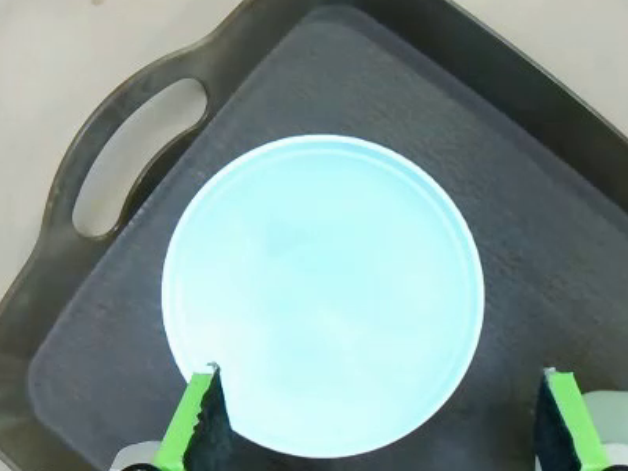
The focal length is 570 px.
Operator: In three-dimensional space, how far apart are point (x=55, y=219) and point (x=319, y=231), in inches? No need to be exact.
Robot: Straight line: 5 in.
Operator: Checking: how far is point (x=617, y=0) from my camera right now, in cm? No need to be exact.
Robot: The depth is 28 cm.
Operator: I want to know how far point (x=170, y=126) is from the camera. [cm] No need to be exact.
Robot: Estimated at 26 cm.
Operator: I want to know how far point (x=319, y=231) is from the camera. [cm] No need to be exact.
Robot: It's roughly 20 cm from the lens.
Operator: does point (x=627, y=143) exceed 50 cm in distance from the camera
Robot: No.
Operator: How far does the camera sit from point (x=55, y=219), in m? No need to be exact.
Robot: 0.22 m or so.
